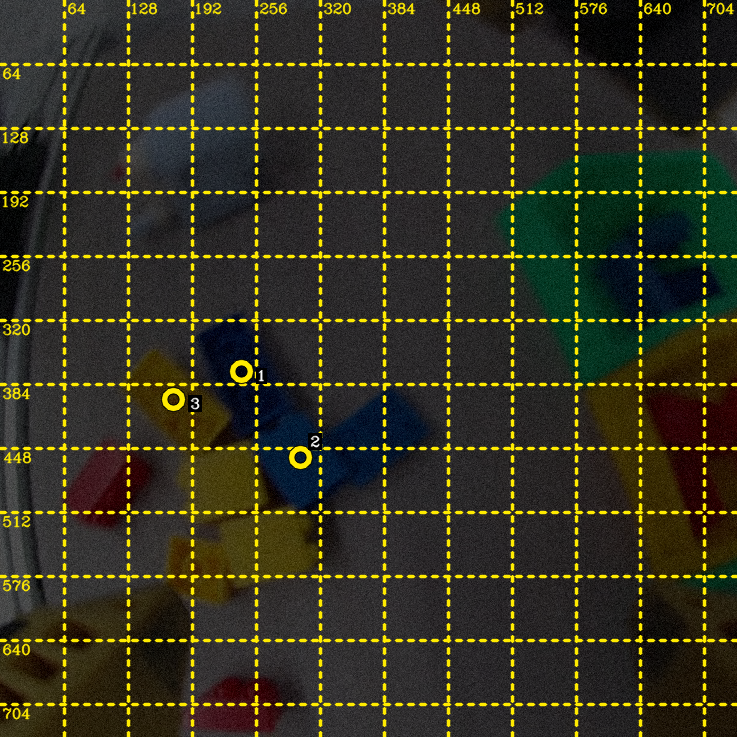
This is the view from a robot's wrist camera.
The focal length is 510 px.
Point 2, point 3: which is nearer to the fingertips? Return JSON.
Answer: {"value": "point 2"}
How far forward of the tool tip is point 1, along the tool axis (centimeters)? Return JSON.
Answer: {"value_cm": 17.7}
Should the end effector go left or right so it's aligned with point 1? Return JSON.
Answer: {"value": "left"}
